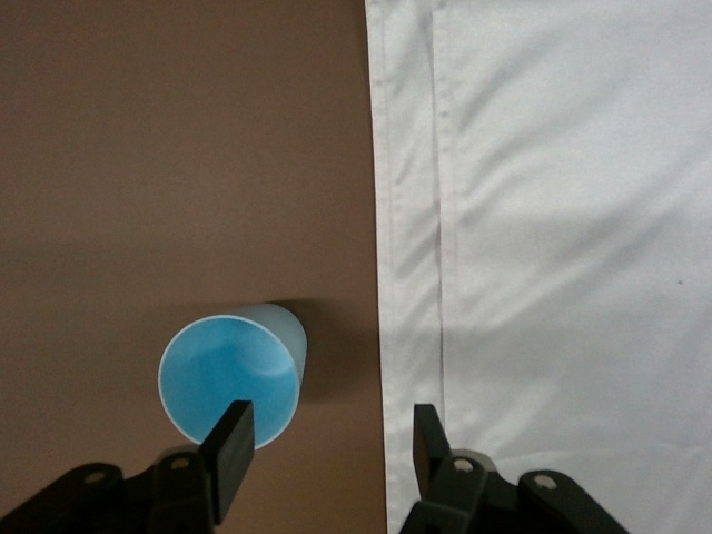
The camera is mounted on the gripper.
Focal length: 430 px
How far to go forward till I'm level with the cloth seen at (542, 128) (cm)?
12.8

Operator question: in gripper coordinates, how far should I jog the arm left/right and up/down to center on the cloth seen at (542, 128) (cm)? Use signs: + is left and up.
(-12.9, +14.5)

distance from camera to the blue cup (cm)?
30.8

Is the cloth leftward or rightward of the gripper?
right

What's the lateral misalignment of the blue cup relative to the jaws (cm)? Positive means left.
+7.1

